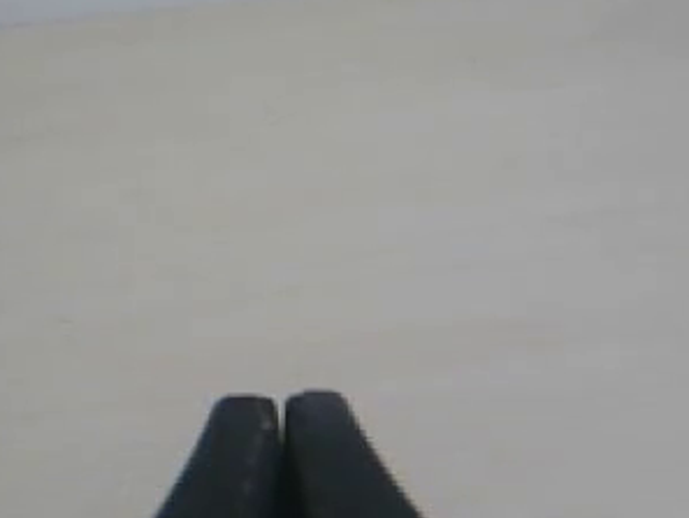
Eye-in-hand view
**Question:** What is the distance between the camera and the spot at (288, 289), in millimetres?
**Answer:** 449 mm

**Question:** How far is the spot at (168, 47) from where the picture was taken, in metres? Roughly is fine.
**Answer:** 0.63 m

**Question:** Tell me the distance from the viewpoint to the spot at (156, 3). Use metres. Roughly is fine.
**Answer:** 0.67 m

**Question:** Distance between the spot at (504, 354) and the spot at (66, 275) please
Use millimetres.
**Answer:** 176 mm

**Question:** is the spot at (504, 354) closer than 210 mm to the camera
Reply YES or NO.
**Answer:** NO

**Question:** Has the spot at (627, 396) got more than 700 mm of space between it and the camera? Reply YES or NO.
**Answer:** NO

